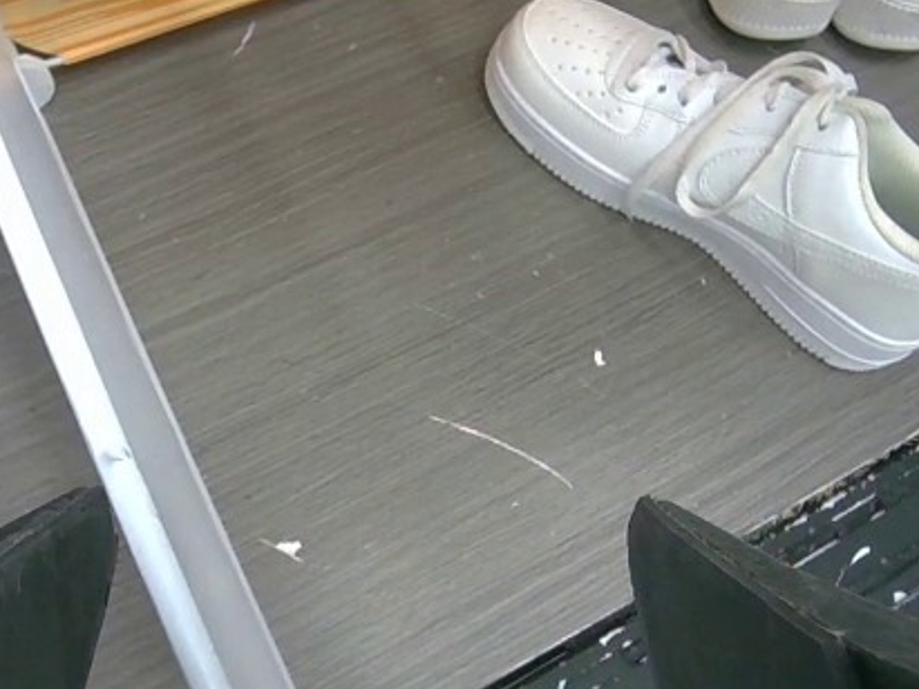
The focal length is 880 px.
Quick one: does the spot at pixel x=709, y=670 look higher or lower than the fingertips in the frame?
lower
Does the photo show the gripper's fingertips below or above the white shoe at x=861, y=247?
below
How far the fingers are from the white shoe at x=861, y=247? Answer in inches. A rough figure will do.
14 inches
